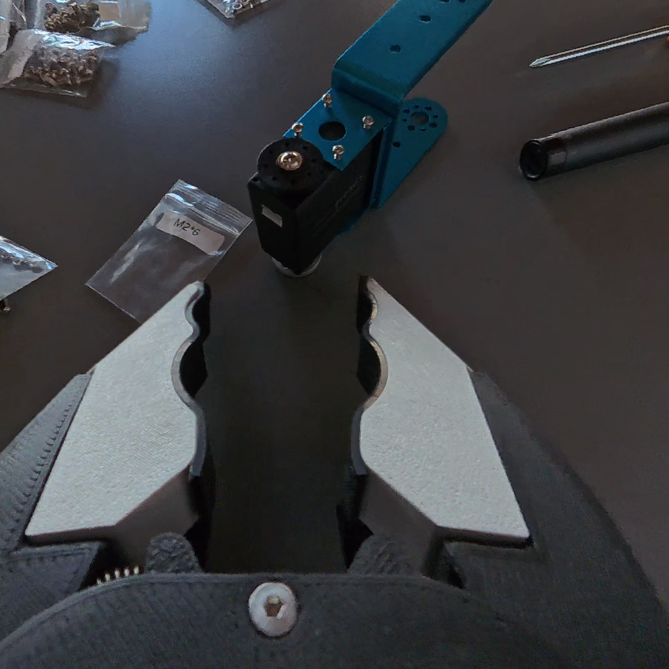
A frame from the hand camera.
Compute the depth of the spot at pixel x=5, y=412 in camera coordinates. Round it.
14 cm

Determine whether the spot at pixel x=318, y=119 is positioned farther from the camera than the dark table near x=539, y=335. Reply YES or NO.
NO

In this photo, does the blue metal bracket near x=406, y=42 lie less than 30 cm from the point the shot was taken from? Reply YES or NO.
YES

Is distance camera to the spot at pixel x=304, y=205 smaller than 6 cm? Reply YES or NO.
NO

How far do you reckon the dark table near x=539, y=335 is from the blue metal bracket near x=406, y=42? Round it.
11 cm

Looking at this photo, what's the depth of the spot at pixel x=9, y=295? Round it.
15 cm

Give me the depth of the spot at pixel x=68, y=306. Round it.
15 cm

